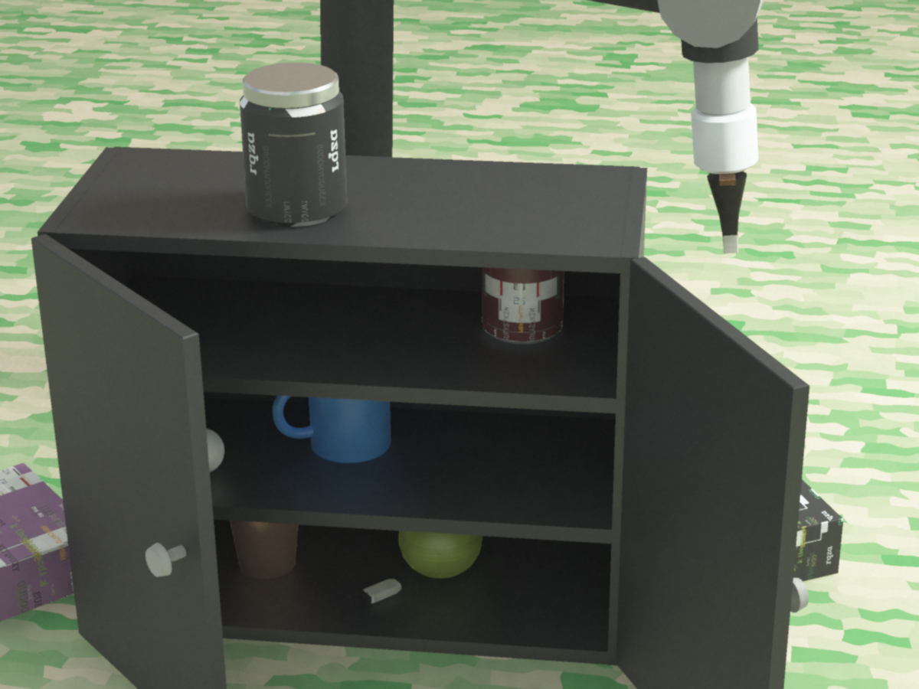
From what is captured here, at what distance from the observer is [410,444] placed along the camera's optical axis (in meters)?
1.807

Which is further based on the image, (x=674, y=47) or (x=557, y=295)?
(x=674, y=47)

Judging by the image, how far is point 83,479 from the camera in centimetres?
166.0

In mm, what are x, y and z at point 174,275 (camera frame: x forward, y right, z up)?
(1837, -277, 67)

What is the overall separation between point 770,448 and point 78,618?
28.44 inches

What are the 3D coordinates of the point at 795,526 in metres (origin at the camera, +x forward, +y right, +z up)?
(1.403, 0.250, -0.135)

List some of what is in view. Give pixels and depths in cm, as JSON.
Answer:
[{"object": "jar", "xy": [293, 144], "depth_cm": 157.2}]

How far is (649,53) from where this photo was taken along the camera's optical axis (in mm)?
3325

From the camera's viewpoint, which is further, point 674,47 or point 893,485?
point 674,47

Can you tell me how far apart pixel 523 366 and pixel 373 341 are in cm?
14.4

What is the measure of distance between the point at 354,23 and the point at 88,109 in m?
1.252

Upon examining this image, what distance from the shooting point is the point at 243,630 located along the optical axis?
177.0cm

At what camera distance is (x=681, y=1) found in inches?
71.68

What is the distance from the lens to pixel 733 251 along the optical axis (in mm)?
1964

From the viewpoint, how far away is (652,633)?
1644 millimetres

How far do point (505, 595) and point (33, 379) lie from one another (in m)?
0.731

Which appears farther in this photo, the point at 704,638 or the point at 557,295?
the point at 557,295

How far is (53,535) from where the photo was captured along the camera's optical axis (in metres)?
1.828
